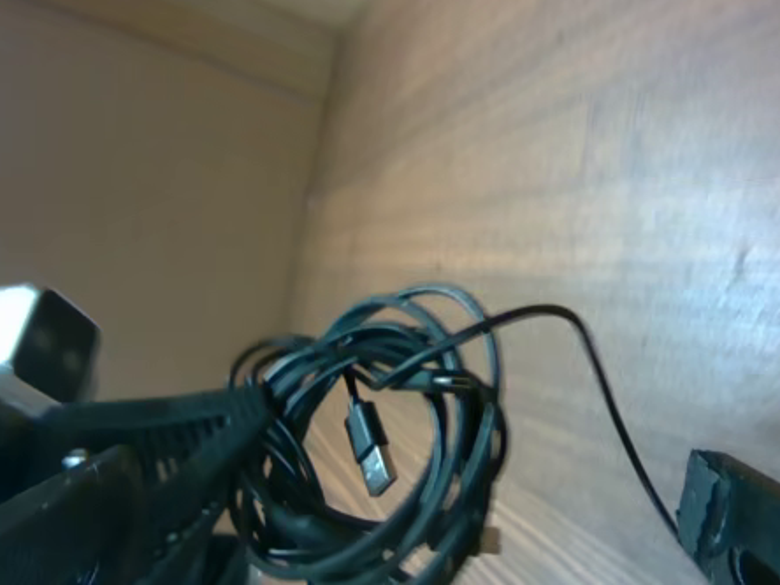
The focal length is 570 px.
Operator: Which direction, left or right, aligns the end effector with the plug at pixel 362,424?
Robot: Left
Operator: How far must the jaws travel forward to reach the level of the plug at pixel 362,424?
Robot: 3.1 inches
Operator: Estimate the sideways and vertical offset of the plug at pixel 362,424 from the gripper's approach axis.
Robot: 0.8 inches left, 2.2 inches down
